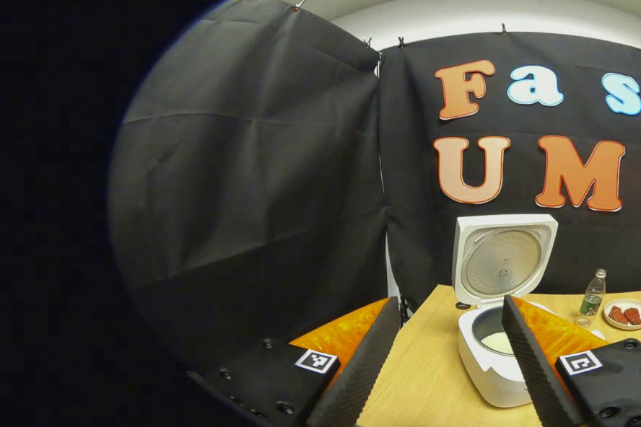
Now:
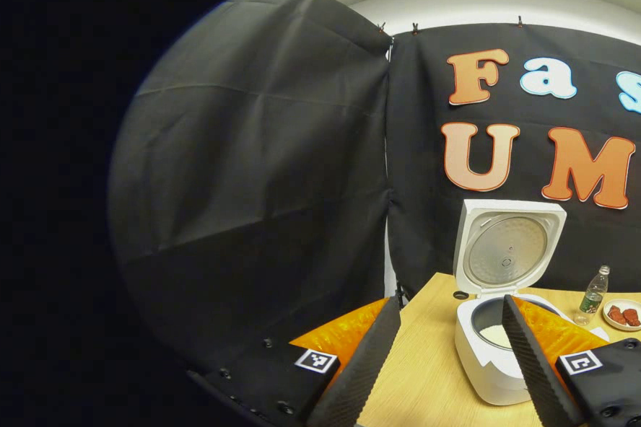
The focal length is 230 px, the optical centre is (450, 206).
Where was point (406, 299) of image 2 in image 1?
[411, 311]
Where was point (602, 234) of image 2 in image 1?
[597, 236]
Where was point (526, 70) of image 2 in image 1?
[513, 79]
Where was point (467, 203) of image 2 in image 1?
[460, 221]
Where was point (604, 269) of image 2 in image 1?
[601, 272]
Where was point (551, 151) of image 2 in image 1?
[542, 160]
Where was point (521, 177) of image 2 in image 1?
[515, 186]
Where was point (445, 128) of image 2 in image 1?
[437, 143]
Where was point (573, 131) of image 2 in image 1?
[562, 138]
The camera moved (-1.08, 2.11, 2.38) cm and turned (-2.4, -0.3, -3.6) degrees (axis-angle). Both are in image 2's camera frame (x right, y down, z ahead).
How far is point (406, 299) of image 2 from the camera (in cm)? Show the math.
Match in image 1: (411, 311)
Lens distortion: too large to triangulate
Depth by eye ≈ 120.6 cm
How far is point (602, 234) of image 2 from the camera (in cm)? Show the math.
Match in image 1: (597, 236)
Lens distortion: too large to triangulate
Depth by eye ≈ 77.5 cm
